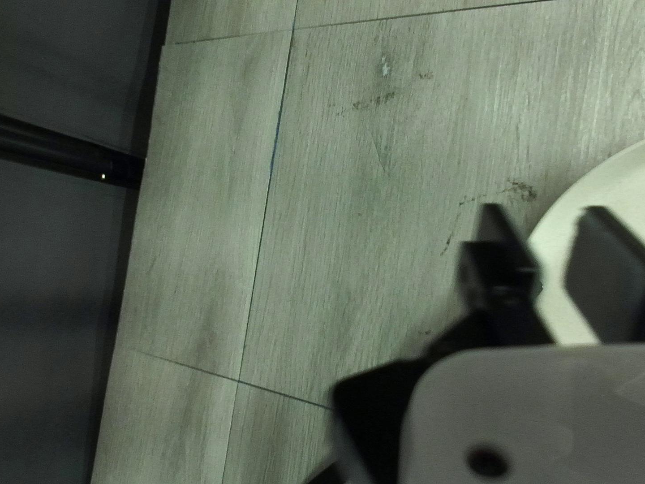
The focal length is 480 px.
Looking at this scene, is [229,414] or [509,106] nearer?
[509,106]

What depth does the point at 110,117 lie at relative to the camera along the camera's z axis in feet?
1.609

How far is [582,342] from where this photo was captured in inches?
11.23

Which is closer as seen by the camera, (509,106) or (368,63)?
(509,106)

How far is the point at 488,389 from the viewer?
0.238ft

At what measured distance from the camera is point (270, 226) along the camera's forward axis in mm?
417

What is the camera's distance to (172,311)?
0.462 metres

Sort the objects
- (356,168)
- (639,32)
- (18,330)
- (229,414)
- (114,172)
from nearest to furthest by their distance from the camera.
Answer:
(639,32), (356,168), (229,414), (18,330), (114,172)

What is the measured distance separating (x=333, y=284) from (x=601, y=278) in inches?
10.05

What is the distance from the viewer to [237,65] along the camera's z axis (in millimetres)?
457

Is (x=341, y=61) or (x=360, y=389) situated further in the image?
(x=341, y=61)

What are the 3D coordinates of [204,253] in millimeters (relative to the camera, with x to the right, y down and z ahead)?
(-107, 10, 450)

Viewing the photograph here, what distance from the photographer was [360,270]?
1.211ft

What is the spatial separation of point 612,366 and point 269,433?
0.357m

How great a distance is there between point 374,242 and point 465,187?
7.9 cm

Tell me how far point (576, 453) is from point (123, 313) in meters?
0.491

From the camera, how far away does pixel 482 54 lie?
340 millimetres

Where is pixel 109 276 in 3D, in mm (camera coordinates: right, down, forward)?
(-217, 35, 508)

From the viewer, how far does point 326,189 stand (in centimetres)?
39.3

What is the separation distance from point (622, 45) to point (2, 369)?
1.800 ft

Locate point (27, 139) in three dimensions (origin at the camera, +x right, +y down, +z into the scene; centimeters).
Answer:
(-24.3, -8.5, 41.4)

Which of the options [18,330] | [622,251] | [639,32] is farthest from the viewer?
[18,330]

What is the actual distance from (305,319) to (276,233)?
7.8cm
